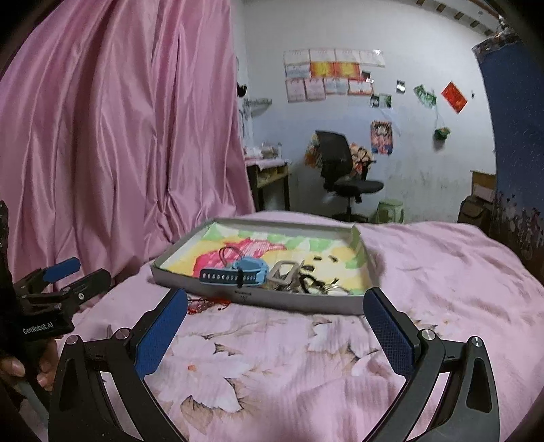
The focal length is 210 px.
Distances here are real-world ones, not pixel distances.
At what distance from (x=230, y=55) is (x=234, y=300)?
1.515m

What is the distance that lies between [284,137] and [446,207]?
205.2cm

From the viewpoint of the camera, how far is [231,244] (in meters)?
0.439

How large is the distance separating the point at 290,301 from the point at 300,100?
7.245ft

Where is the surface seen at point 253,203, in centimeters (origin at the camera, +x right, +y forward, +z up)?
(-10.7, 114.1, 14.2)

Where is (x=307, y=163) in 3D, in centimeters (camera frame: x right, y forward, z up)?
(36.0, 210.0, 69.6)

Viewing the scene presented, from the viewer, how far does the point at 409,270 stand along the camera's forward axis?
1.049 feet

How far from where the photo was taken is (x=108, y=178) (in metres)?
0.384

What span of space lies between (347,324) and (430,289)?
17.3cm

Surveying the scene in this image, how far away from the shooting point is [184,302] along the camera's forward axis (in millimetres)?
100

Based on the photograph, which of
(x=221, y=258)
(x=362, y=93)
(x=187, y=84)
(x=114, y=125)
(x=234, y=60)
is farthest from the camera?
(x=362, y=93)

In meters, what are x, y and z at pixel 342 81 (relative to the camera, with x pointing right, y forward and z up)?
(0.729, 1.710, 1.567)

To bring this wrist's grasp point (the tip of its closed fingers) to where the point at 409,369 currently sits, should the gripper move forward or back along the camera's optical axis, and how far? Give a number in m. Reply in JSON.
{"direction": "back", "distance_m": 0.080}

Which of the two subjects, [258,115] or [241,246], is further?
[258,115]

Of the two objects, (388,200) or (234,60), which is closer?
(234,60)

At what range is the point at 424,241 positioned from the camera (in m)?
0.432

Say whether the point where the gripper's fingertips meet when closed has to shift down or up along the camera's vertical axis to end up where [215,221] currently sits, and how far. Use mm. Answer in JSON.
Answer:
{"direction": "up", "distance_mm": 55}

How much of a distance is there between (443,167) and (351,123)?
1187mm

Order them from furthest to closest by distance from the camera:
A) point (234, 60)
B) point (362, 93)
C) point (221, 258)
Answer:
point (362, 93) > point (234, 60) > point (221, 258)

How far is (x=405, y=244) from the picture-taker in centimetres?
43.2

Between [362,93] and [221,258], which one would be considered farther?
[362,93]

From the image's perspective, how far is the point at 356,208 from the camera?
81.55 inches

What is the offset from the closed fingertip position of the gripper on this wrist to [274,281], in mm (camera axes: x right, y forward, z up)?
(0, 144, -33)

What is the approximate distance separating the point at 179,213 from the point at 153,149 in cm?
31.9

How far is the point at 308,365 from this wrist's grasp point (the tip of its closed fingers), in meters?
0.115

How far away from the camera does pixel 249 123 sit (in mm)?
2024

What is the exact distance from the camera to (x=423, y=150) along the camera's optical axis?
5.623ft
